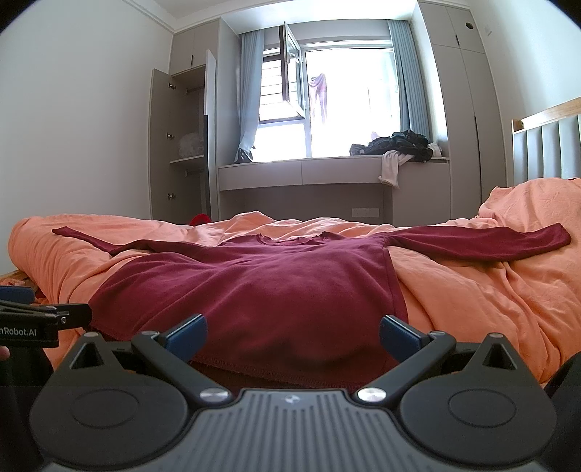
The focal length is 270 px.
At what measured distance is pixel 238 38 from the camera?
2.055 metres

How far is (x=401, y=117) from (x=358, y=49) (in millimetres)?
942

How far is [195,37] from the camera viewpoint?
176.4cm

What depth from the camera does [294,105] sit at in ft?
6.733

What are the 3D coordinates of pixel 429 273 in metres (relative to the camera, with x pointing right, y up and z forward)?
(0.171, -0.025, 0.311)

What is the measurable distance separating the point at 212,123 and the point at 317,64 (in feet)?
4.918

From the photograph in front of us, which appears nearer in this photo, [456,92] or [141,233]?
[141,233]

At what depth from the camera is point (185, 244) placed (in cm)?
55.0

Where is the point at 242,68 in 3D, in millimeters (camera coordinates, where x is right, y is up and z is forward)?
(-511, 1813, 2153)

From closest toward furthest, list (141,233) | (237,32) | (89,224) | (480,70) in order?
1. (89,224)
2. (141,233)
3. (480,70)
4. (237,32)

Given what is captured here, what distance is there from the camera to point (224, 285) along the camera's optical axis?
299 millimetres

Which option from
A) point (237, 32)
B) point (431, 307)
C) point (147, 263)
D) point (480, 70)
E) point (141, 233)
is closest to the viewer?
point (431, 307)

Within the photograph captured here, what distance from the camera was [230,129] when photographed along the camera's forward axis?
2140 mm

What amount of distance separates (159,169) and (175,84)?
883 millimetres

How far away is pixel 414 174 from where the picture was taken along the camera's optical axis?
1684mm

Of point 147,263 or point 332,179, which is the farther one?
point 332,179

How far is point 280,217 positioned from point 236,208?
41.3cm

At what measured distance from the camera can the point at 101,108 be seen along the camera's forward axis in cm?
129.4

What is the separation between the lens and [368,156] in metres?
1.751

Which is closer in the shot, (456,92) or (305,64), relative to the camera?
(456,92)

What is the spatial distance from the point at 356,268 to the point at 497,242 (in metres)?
0.343

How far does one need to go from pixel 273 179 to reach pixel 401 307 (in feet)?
5.900

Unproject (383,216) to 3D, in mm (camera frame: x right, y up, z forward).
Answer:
(768, 322, 2221)
